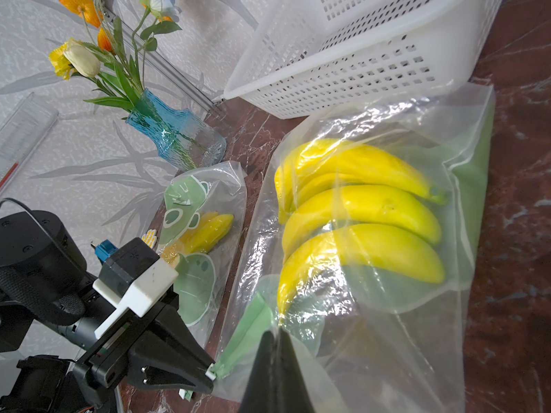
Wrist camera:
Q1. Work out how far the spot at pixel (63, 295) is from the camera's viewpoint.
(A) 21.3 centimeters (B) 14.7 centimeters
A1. (A)

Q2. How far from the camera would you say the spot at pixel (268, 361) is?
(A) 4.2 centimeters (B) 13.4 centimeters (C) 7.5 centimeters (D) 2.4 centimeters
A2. (C)

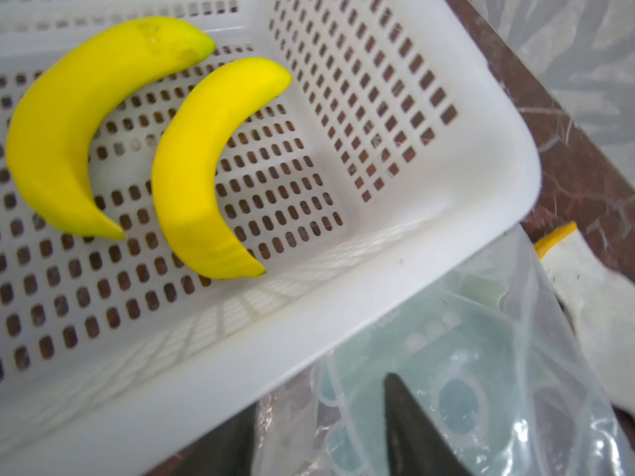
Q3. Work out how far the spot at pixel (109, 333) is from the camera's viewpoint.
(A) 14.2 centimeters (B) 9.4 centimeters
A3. (A)

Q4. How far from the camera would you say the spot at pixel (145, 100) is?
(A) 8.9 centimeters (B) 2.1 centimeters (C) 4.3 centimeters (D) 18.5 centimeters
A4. (D)

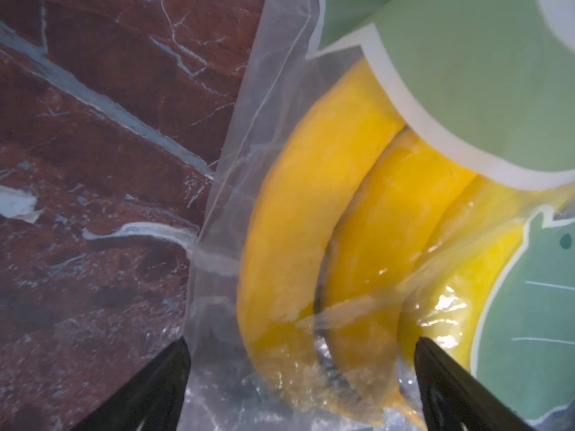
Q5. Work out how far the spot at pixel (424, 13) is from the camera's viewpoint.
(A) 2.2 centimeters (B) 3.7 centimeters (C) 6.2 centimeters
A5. (C)

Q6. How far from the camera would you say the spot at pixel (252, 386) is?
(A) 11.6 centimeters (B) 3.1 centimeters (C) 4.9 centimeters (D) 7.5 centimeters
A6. (A)

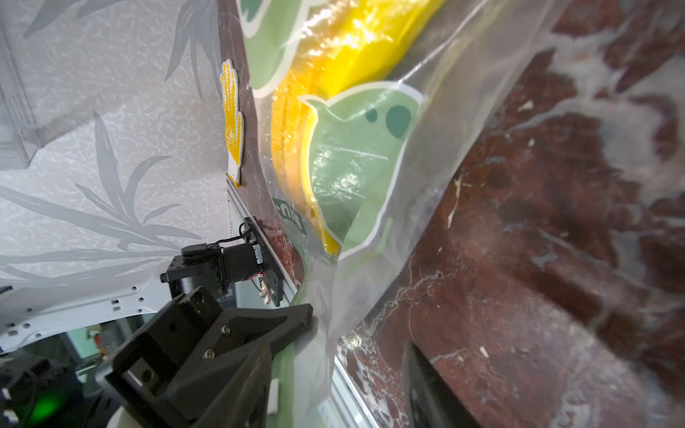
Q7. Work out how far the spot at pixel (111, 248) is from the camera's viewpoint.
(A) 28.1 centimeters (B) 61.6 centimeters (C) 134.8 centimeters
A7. (B)

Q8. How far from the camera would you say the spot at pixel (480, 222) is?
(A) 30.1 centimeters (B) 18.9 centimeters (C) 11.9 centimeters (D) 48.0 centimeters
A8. (C)

